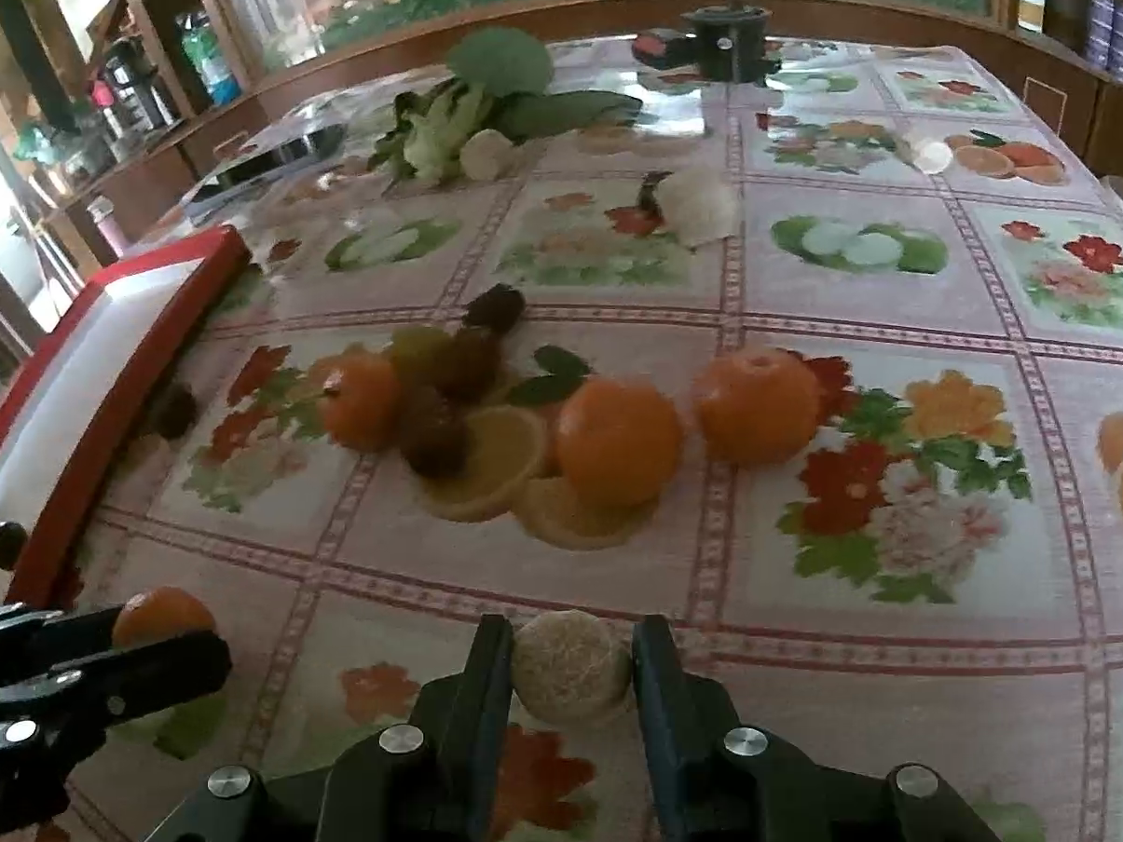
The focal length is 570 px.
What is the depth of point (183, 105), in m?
1.058
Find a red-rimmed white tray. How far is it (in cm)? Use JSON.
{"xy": [116, 319], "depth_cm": 33.5}
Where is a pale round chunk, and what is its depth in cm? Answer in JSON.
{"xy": [572, 672], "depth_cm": 10.8}
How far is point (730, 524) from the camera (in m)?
0.158
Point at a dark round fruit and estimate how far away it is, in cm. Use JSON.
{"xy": [495, 310], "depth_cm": 21.0}
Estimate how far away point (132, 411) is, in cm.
24.0
